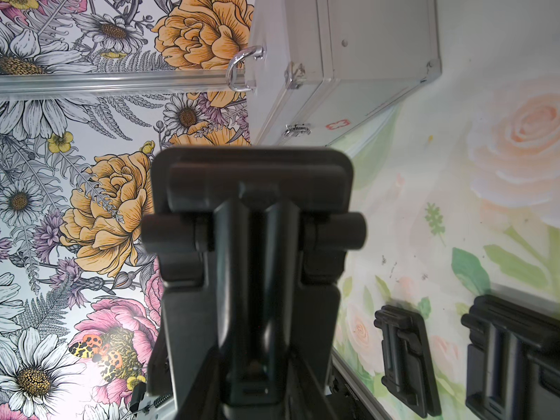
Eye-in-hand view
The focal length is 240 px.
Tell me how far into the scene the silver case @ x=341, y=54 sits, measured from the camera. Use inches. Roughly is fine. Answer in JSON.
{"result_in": 9}
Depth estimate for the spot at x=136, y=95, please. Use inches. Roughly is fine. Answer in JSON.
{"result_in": 25}
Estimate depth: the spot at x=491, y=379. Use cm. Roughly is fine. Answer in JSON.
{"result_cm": 22}
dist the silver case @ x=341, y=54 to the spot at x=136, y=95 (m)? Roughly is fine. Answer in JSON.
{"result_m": 0.64}
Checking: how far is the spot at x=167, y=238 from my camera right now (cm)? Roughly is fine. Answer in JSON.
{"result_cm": 7}
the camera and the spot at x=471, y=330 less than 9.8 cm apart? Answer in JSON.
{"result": false}
